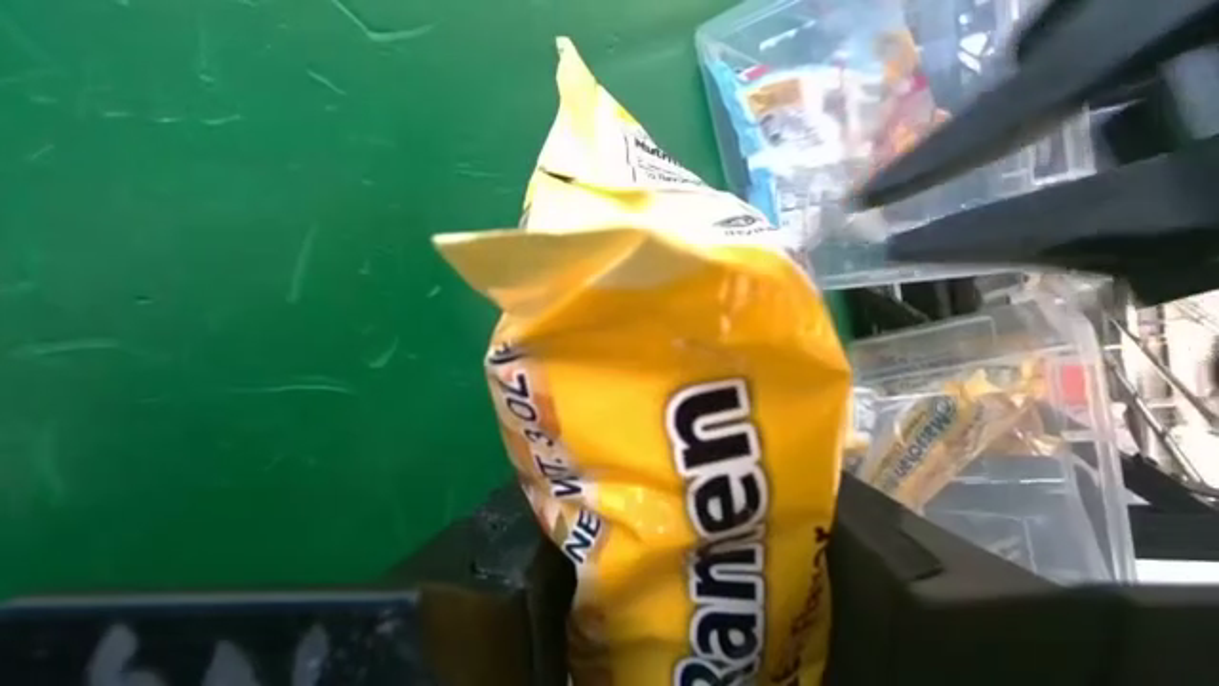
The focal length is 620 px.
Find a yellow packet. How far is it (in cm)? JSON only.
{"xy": [669, 570], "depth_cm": 6.7}
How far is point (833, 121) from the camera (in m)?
0.324
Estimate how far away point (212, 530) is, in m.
0.095
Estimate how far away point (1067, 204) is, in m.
0.135
